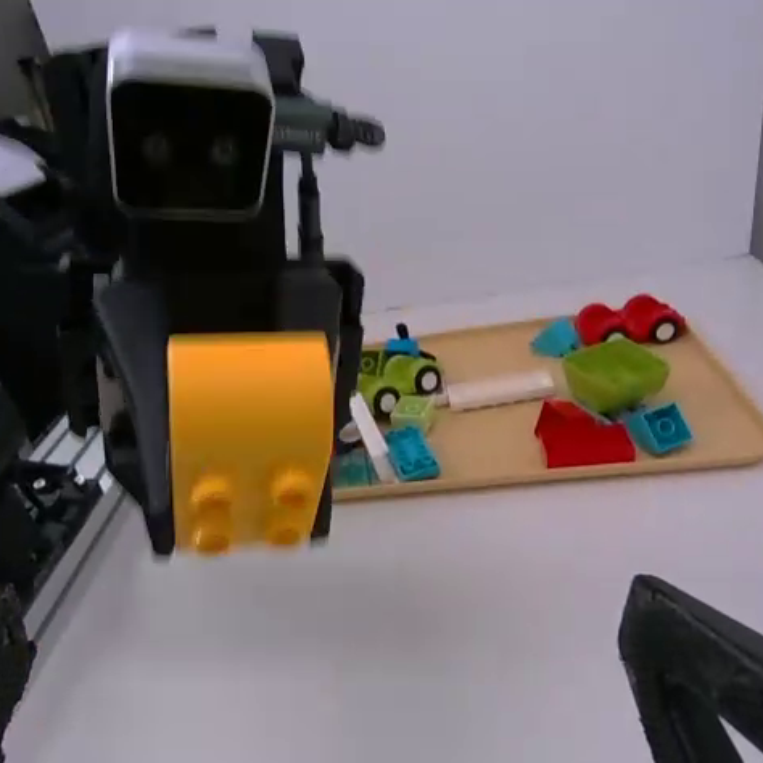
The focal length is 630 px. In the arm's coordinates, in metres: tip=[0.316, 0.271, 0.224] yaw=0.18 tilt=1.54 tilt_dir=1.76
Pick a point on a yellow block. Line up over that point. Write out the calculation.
Yellow block: at (250, 396)
Going straight down, the gripper lands: below the picture
Offset right in the picture ≈ -0.010 m
Offset up in the picture ≈ 0.035 m
Picture right, in the arm's axes = (cos(yaw), sin(yaw)) = (cos(0.18), sin(0.18)) = (0.984, 0.179)
Picture up, in the arm's axes = (-sin(yaw), cos(yaw)) = (-0.179, 0.984)
Move = offset right * picture right + offset up * picture up = -0.010 * (0.984, 0.179) + 0.035 * (-0.179, 0.984) = (-0.016, 0.033) m
New position = tip + move = (0.316, 0.271) + (-0.016, 0.033) = (0.300, 0.304) m
Length of the move = sqrt((-0.016)^2 + 0.033^2) = 0.037 m
Lined up before the move (within 0.02 m)? 0.037 >= 0.02, so no
